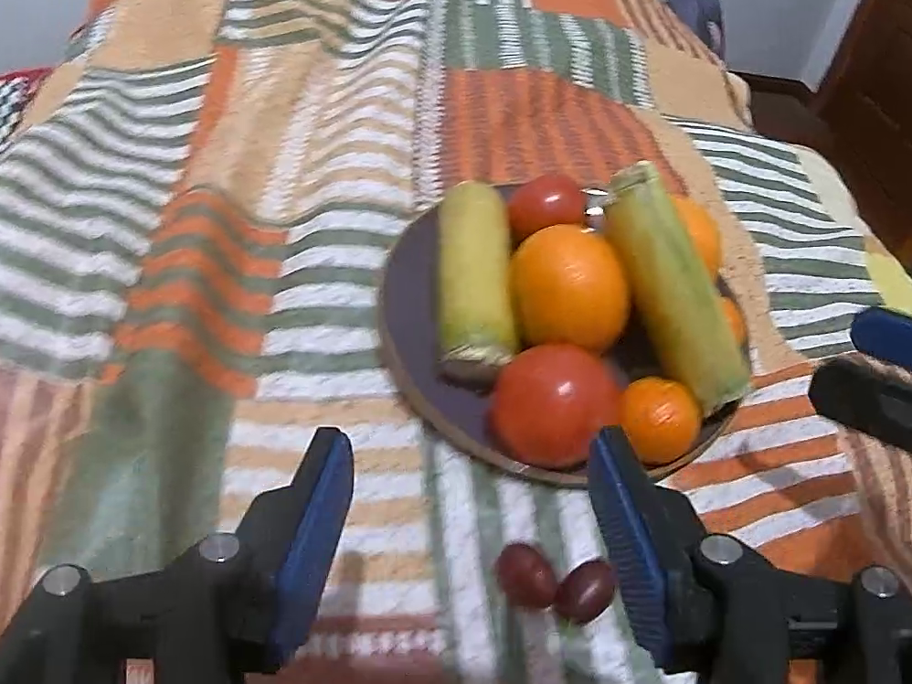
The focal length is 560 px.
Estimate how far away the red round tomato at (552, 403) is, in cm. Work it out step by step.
Physical span ≈ 4.9 cm
Endpoints: (510, 453), (593, 356)
Span in pixels = √((593 - 510)² + (453 - 356)²) = 128 px
Depth = focal length × physical span / span in pixels = 560 × 4.9 / 128 = 21.4 cm
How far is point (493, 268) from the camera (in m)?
0.261
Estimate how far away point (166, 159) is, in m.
0.338
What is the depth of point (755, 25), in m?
1.667
